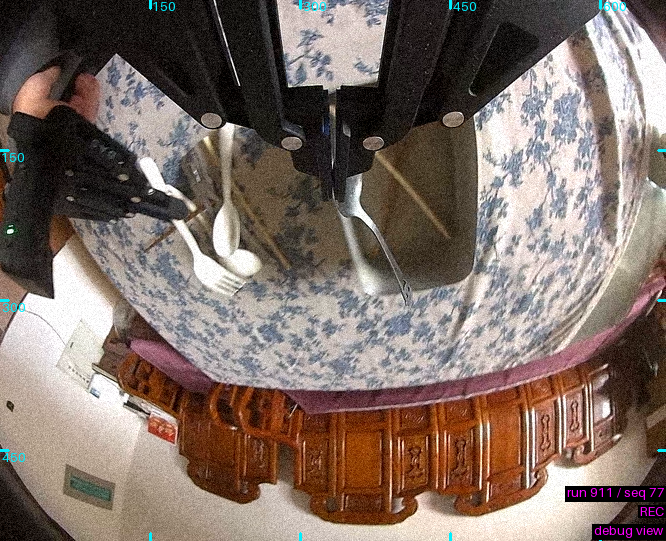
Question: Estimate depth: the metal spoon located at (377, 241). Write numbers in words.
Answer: two hundred eighty-two millimetres

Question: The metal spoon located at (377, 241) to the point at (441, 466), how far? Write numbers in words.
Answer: one thousand two hundred fifteen millimetres

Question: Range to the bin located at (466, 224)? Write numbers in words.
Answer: two hundred thirty-four millimetres

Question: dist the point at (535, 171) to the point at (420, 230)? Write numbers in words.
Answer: one hundred sixty-two millimetres

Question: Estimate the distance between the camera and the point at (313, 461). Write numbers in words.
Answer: nine hundred seventy-one millimetres

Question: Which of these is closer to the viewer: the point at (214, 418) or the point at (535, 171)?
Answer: the point at (535, 171)

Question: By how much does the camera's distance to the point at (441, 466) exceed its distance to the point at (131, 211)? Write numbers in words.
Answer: six hundred fifty-seven millimetres

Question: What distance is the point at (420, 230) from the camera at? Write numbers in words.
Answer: two hundred seventy-nine millimetres

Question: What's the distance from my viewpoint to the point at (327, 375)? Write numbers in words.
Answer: five hundred fifty-two millimetres

